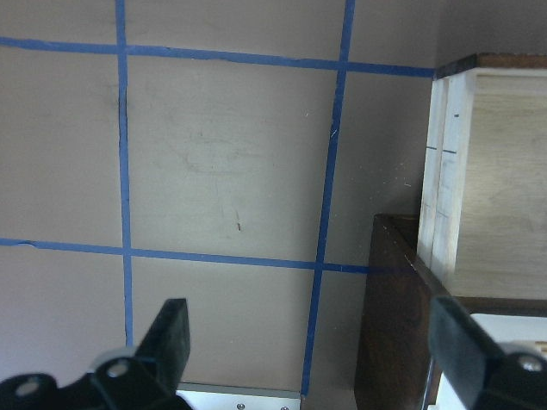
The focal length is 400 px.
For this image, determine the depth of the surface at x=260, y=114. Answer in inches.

17.8

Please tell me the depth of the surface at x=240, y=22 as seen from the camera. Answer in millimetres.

427

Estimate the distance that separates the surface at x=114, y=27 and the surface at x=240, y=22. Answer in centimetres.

13.6

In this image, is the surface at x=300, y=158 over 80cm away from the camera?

no

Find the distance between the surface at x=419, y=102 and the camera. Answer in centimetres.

44.5

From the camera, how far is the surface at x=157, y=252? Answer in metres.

0.503

